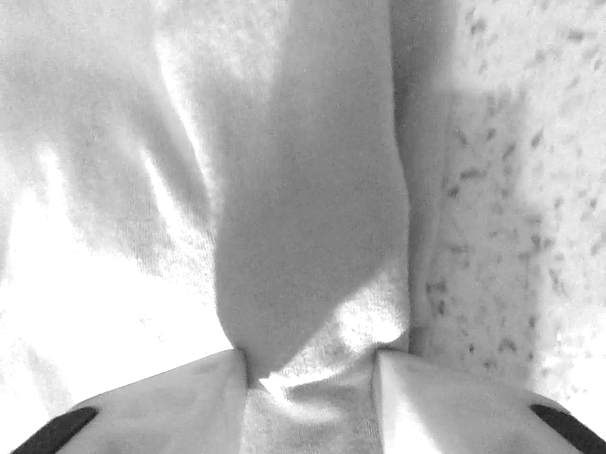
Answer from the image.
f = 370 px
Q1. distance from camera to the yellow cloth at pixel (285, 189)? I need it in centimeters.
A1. 8 cm

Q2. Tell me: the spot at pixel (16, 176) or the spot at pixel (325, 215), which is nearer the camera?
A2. the spot at pixel (325, 215)

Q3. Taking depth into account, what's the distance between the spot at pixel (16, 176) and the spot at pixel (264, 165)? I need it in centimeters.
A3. 8 cm

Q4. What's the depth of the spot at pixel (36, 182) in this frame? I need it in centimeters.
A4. 11 cm

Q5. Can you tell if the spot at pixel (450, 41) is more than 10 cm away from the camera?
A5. no

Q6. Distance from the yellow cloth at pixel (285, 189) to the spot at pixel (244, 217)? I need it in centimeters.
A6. 1 cm

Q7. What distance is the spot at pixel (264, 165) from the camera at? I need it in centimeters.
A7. 8 cm

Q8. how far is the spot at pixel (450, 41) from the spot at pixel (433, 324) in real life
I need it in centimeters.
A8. 6 cm

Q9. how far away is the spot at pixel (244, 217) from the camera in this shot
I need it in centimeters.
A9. 9 cm

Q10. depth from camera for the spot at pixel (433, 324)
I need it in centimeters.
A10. 9 cm

